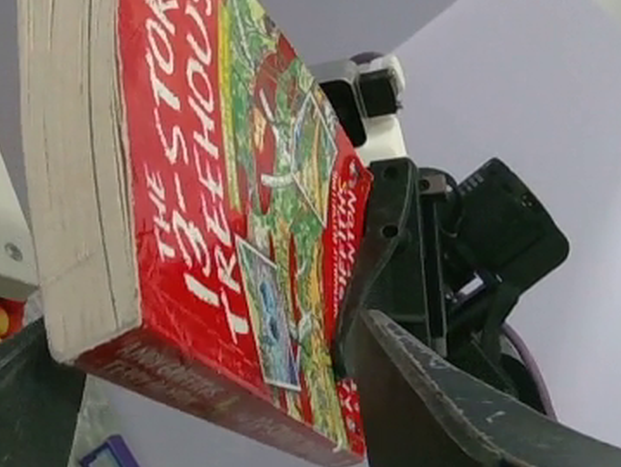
Identify the one closer to the camera: the point at (533, 42) or the point at (56, 121).
The point at (56, 121)
Identify the one closer to the camera: the point at (499, 12) or the point at (282, 341).
The point at (282, 341)
Identify the one closer to the camera: the point at (123, 199) or the point at (134, 447).
The point at (123, 199)
In this picture, how far from the camera is the point at (362, 230)?
0.308 m
